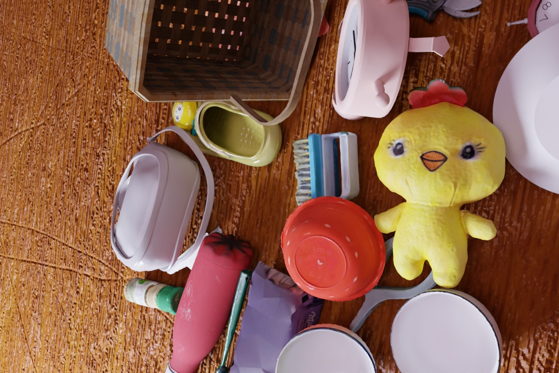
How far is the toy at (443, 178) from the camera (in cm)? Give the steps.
Edges: (441, 78), (412, 279)
Physical size ~ 21.3 cm
Size in the image = sqrt((441 - 412)**2 + (279 - 78)**2) = 203 px
Focal length ~ 470 px
Distance = focal length * physical size / size in the image = 470 * 21.3 / 203 = 49.3 cm
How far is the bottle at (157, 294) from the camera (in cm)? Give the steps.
Edges: (125, 285), (179, 301)
Physical size ~ 8.8 cm
Size in the image = sqrt((179 - 125)**2 + (301 - 285)**2) = 56 px
Distance = focal length * physical size / size in the image = 470 * 8.8 / 56 = 73.9 cm
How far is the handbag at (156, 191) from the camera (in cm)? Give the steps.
Edges: (178, 127), (141, 271)
Physical size ~ 22.6 cm
Size in the image = sqrt((178 - 141)**2 + (271 - 127)**2) = 149 px
Distance = focal length * physical size / size in the image = 470 * 22.6 / 149 = 71.3 cm
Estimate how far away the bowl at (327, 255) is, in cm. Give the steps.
Edges: (281, 245), (385, 246)
Physical size ~ 11.9 cm
Size in the image = sqrt((385 - 281)**2 + (246 - 245)**2) = 104 px
Distance = focal length * physical size / size in the image = 470 * 11.9 / 104 = 53.8 cm
